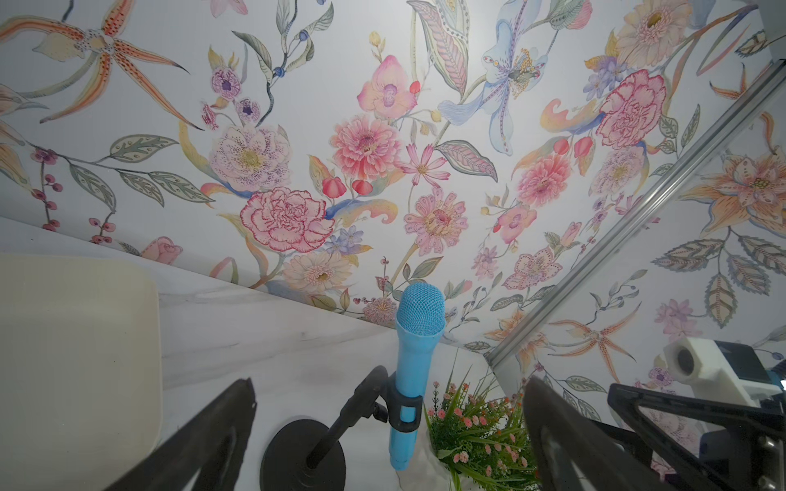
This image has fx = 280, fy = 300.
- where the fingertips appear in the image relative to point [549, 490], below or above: Above.
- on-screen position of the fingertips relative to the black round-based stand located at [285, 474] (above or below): Above.
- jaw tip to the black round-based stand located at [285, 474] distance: 343 millimetres.
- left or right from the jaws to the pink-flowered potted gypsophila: Right.
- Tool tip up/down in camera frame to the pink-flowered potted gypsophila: Down.
